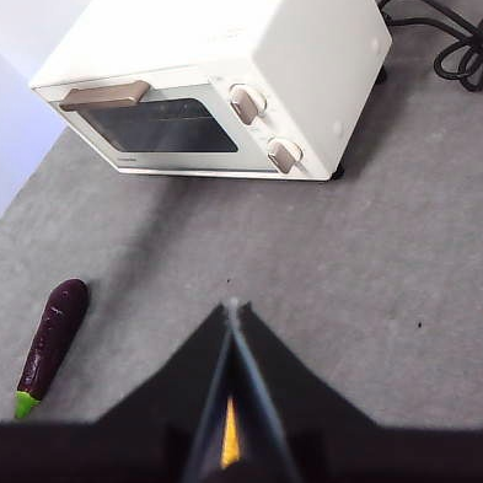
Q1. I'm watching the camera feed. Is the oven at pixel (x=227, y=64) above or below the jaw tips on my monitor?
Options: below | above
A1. above

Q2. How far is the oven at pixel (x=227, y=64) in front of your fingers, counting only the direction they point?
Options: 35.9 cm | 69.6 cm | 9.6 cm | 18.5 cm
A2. 35.9 cm

